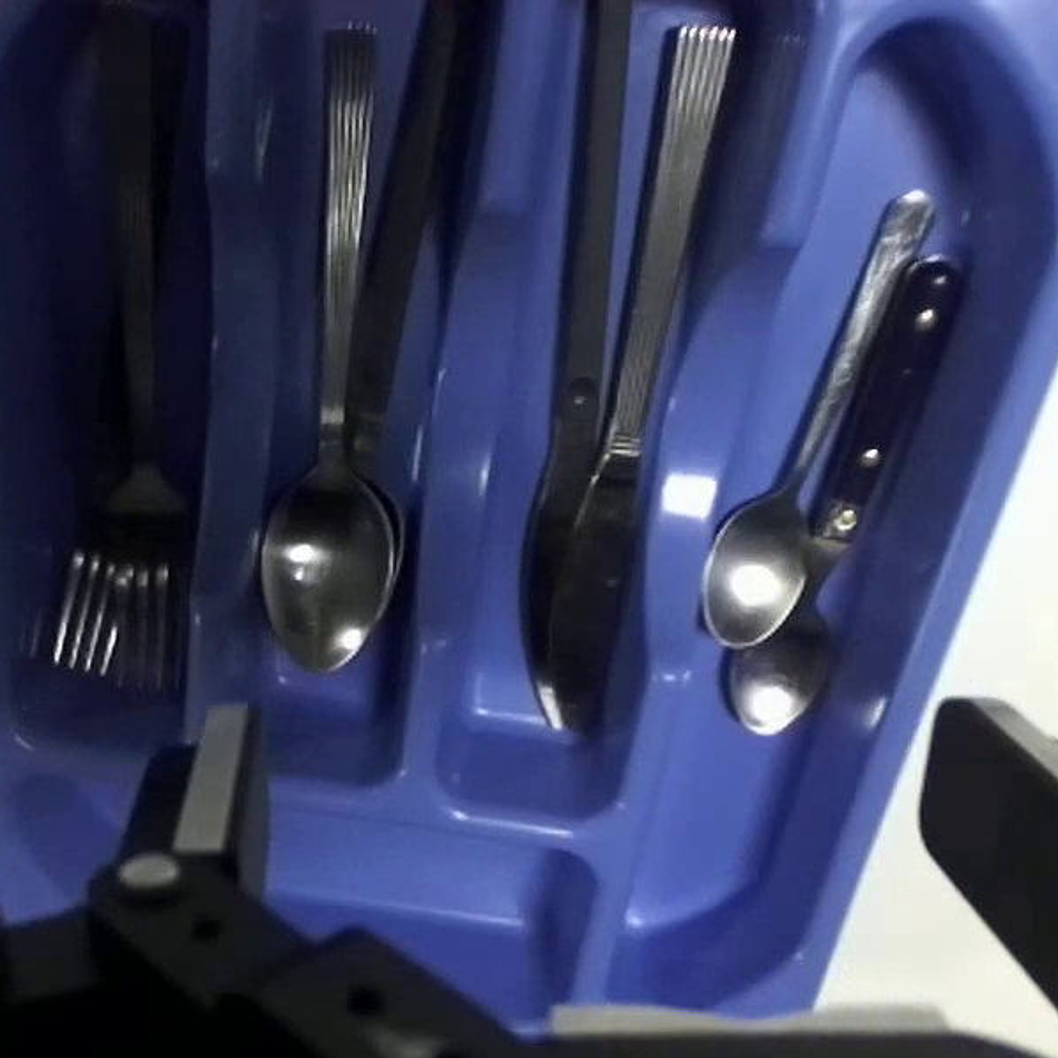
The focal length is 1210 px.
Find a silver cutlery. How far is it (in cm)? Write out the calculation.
Location: (779, 673)
Opposite edges: (750, 729), (958, 270)
Size in the image = √((958 - 750)² + (729 - 270)²) = 504 px
Actual size ≈ 15.4 cm
Distance from the camera = focal length × actual size / size in the image = 1210 × 15.4 / 504 = 37.0 cm
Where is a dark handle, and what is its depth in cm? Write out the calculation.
Location: (929, 292)
Opposite edges: (836, 540), (942, 257)
Size in the image = √((942 - 836)² + (540 - 257)²) = 302 px
Actual size ≈ 8.5 cm
Distance from the camera = focal length × actual size / size in the image = 1210 × 8.5 / 302 = 34.1 cm
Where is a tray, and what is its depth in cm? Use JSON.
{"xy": [623, 862], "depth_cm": 40.2}
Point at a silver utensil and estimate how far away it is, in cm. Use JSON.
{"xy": [756, 561], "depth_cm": 37.9}
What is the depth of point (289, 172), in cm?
33.3
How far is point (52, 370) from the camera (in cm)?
37.2
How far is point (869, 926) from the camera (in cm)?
45.5
